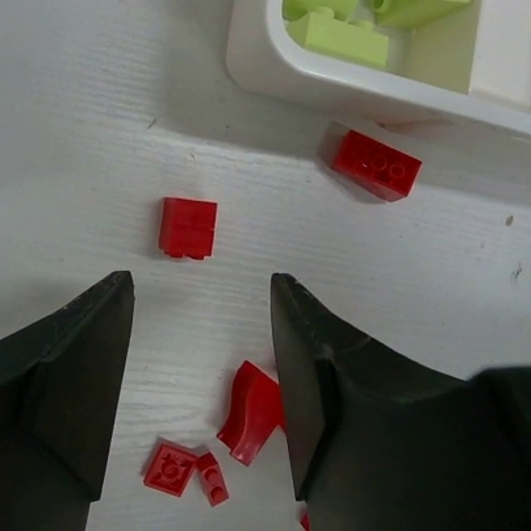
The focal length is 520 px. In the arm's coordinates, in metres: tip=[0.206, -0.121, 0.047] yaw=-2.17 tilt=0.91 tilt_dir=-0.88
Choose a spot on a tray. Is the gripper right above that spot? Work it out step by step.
Tray: pixel (267, 62)
Spot straight below the gripper: (171, 264)
Gap right in the picture ~ 0.017 m
Gap up in the picture ~ 0.062 m
Picture right, in the arm's axes = (cos(yaw), sin(yaw)) = (cos(-2.17), sin(-2.17)) = (-0.564, -0.826)
Picture up, in the arm's axes = (-sin(yaw), cos(yaw)) = (0.826, -0.564)
Move = gap right * picture right + gap up * picture up = 0.017 * (-0.564, -0.826) + 0.062 * (0.826, -0.564) = (0.042, -0.049) m
Target = tip + move = (0.206, -0.121) + (0.042, -0.049) = (0.248, -0.170) m
Length of the move = sqrt(0.042**2 + (-0.049)**2) = 0.065 m
Lined up (within 0.02 m)? 0.065 >= 0.02, so no
